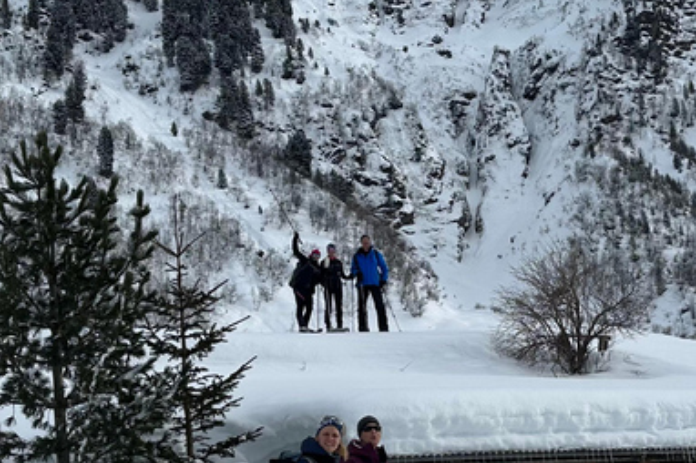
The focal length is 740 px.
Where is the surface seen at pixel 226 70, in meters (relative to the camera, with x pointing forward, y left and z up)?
(62.05, 10.18, 13.21)

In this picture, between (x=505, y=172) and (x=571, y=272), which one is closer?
(x=571, y=272)

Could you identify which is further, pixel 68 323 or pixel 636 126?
pixel 636 126

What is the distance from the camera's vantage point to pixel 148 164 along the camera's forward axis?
47884 millimetres

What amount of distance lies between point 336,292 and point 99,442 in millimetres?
8425

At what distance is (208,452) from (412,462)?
188 cm

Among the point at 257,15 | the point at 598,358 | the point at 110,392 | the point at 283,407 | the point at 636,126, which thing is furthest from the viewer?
the point at 257,15

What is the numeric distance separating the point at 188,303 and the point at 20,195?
5.86 ft

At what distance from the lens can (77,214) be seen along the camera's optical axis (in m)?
6.37

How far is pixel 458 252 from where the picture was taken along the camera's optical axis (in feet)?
180

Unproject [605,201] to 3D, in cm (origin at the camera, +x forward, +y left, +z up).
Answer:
(5410, -1777, 191)

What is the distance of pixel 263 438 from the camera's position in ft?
24.0

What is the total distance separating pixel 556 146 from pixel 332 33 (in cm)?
2545

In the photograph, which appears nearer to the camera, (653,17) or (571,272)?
(571,272)

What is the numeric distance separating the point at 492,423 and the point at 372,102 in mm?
58144

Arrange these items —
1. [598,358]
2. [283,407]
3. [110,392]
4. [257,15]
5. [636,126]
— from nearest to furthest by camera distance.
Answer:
[110,392], [283,407], [598,358], [636,126], [257,15]

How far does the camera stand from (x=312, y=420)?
23.5 ft

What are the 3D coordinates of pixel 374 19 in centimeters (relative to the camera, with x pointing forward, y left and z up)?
(8088, -247, 2205)

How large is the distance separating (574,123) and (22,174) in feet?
199

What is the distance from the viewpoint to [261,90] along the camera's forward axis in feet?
199

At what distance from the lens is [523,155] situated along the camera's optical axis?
6276 centimetres

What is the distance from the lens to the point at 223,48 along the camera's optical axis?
2497 inches

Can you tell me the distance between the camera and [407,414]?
6.76 meters
